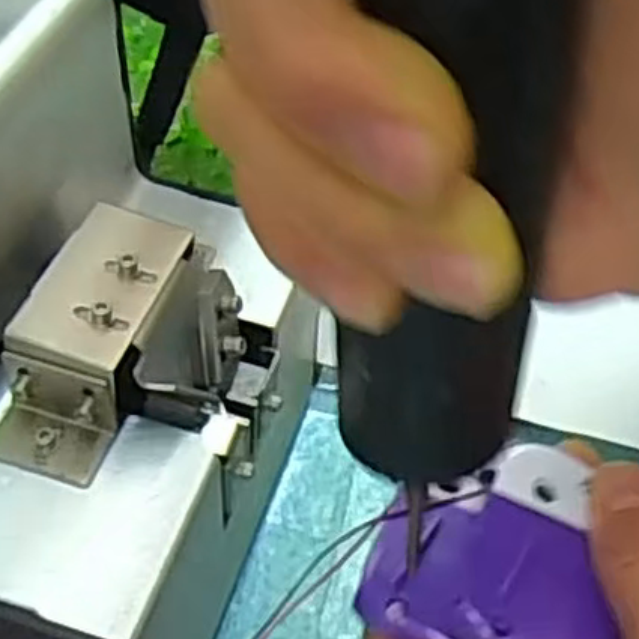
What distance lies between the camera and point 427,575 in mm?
222

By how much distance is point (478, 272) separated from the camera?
0.428 feet

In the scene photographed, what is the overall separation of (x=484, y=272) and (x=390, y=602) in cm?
11.7

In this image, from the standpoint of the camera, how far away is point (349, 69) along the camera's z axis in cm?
11.7

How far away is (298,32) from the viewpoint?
11.9cm

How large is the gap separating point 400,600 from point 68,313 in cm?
9.6

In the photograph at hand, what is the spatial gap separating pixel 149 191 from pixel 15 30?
0.073m

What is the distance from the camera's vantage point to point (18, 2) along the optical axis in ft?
0.723

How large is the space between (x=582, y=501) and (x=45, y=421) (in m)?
0.123

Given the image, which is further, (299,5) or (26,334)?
(26,334)

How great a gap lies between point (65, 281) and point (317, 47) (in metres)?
0.119

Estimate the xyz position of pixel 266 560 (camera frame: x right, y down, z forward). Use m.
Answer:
(-0.015, 0.069, 0.295)

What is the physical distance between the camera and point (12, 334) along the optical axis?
0.211 metres

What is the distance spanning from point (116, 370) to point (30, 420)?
28 millimetres

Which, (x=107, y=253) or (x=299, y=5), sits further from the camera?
(x=107, y=253)

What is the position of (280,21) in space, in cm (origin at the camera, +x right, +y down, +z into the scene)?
(-0.5, -3.7, 12.0)

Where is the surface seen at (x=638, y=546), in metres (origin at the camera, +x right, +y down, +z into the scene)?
(0.064, 0.046, 0.204)

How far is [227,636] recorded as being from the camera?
28.2cm

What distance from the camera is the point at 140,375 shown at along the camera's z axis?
21.5 cm

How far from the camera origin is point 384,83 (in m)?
0.117
